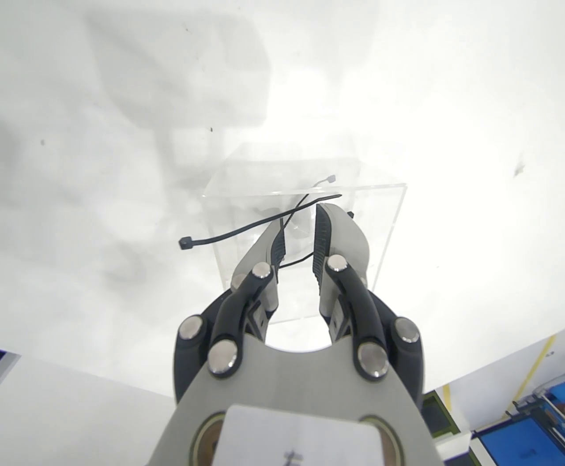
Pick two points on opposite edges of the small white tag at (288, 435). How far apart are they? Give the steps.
True size ≈ 3.4 cm
Opposite edges: (220, 435), (379, 435)
Size in the image = 379 - 220 = 159 px
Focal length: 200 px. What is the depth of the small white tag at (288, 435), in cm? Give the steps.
Distance from the camera = focal length · true size / size in the image = 200 · 3.4 / 159 = 4.3 cm
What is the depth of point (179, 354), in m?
0.063
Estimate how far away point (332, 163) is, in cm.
12.5
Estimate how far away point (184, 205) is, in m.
0.121
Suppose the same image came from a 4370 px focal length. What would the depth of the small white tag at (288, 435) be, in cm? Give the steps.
Distance from the camera = focal length · true size / size in the image = 4370 · 3.4 / 159 = 93.4 cm
